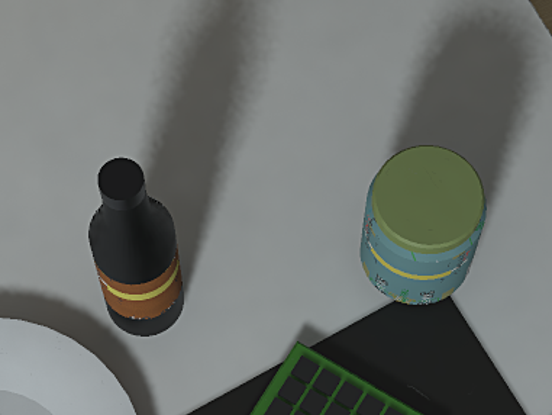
Query: What's the depth of the jar seen at (422, 224) in this frame?
Result: 1.21 m.
Query: Determine whether the spot at (307, 266) is positioned at a distance of less than 2 m from the camera.
Result: Yep.
Query: Estimate how far the spot at (100, 386) lies from the bottle seen at (135, 253) in the physical scene.
Result: 0.15 m.
Query: Am I right that the bottle seen at (135, 253) is closer to the camera than the spot at (509, 225), or not?
Result: Yep.
